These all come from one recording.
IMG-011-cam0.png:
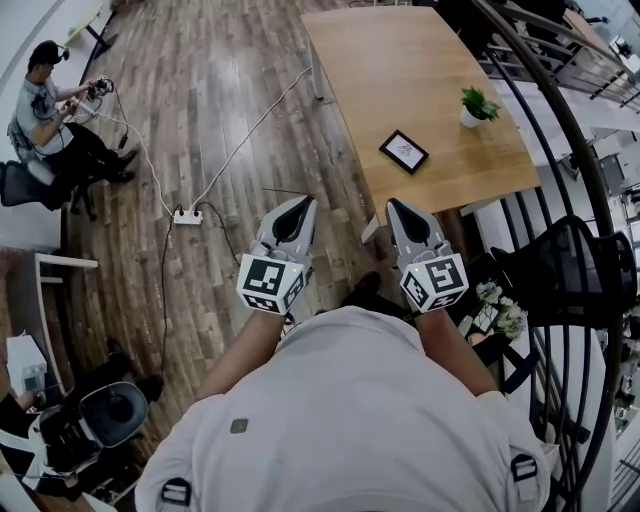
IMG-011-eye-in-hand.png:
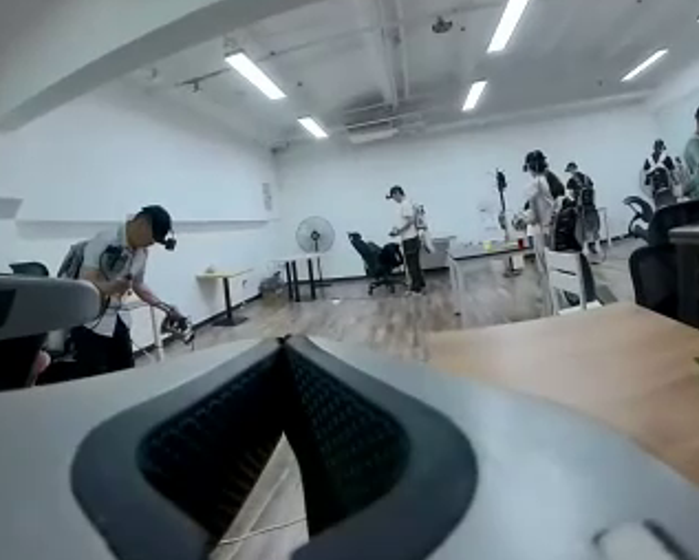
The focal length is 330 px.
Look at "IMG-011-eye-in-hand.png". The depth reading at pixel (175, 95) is 11ft.
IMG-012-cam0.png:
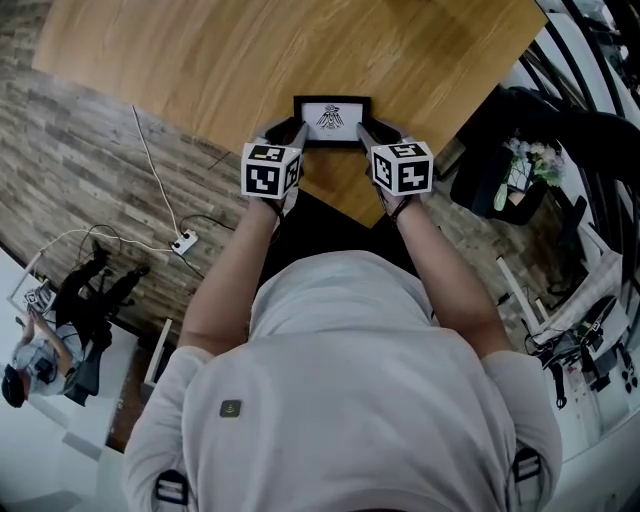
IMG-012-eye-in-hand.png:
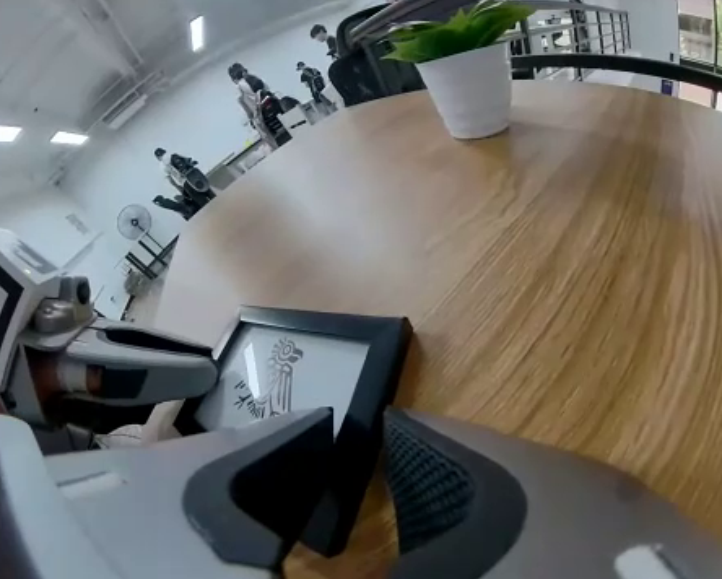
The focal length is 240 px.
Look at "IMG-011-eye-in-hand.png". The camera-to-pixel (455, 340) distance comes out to 4ft.
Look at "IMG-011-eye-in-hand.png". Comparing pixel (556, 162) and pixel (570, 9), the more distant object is pixel (556, 162).
